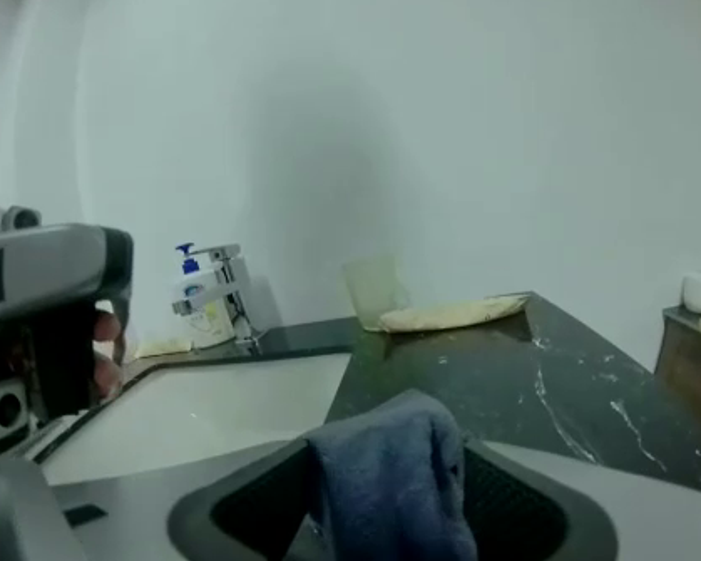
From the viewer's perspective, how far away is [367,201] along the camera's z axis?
0.43m

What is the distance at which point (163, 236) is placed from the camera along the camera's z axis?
53.2 cm

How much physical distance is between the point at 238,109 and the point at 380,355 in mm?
513

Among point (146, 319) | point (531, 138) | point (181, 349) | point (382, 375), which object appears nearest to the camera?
point (382, 375)

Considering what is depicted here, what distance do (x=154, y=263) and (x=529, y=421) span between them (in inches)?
29.71

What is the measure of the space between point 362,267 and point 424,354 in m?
0.15

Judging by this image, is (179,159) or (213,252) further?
(179,159)

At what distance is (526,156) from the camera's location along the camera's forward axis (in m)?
0.35

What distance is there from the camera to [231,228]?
491mm

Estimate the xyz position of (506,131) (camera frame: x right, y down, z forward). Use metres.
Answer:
(0.249, -0.258, 0.354)

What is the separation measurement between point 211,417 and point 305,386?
13.0cm

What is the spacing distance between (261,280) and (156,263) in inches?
12.01

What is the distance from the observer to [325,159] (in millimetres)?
427

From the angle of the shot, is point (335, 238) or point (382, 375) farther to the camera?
point (335, 238)

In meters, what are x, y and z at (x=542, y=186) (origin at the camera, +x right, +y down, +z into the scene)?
(0.322, -0.173, 0.357)

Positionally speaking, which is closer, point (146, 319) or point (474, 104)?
point (474, 104)

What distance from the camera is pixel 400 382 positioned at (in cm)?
22.8

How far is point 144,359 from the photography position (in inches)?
19.67

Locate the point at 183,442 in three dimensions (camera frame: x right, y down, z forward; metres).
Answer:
(-0.204, 0.182, 0.234)

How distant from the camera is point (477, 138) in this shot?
1.205ft

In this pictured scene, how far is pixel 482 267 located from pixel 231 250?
1.420 feet

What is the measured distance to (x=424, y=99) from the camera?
37.3cm

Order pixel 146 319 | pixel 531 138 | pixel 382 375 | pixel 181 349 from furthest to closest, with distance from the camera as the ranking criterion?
1. pixel 146 319
2. pixel 181 349
3. pixel 531 138
4. pixel 382 375
